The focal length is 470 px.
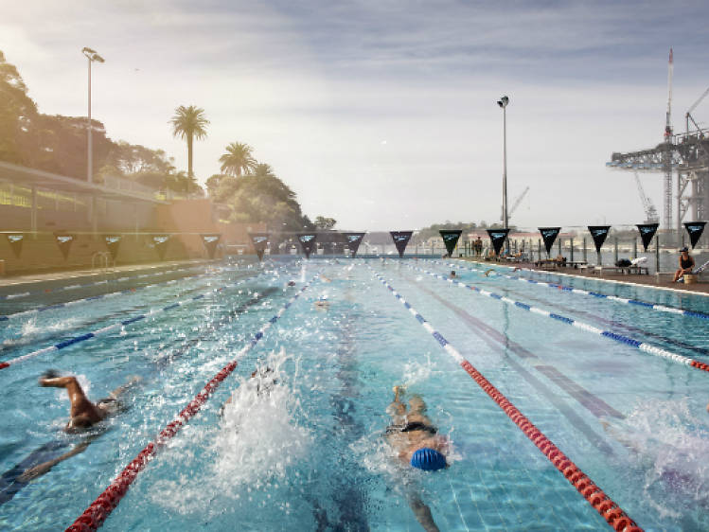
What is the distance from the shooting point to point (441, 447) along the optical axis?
3827 millimetres

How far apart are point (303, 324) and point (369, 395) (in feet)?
15.5

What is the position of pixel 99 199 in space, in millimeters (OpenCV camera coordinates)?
(-16589, -4345, 30719)

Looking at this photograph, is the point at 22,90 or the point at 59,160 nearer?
the point at 22,90

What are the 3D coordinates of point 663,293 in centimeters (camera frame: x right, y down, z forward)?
(806, 73, 1230)

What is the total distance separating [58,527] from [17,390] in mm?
3404

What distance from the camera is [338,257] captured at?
4297 centimetres

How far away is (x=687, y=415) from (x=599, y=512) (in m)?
2.31

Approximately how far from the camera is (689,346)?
23.5 ft

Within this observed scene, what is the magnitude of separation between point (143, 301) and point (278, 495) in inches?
420

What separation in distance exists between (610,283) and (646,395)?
1133cm

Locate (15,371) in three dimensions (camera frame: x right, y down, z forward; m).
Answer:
(-4.40, 1.37, 6.13)

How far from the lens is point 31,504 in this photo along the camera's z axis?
118 inches

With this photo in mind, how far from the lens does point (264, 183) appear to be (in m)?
61.3

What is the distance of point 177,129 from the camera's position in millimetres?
54615

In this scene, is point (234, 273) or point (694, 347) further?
point (234, 273)

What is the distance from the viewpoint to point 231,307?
465 inches

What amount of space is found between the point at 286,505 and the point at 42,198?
2933cm

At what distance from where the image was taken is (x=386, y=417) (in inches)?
177

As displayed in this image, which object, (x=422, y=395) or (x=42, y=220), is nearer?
(x=422, y=395)

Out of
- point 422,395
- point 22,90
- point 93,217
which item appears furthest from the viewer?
point 22,90

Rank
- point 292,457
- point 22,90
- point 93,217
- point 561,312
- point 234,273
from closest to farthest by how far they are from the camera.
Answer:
1. point 292,457
2. point 561,312
3. point 234,273
4. point 93,217
5. point 22,90

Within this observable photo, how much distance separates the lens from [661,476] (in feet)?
10.8
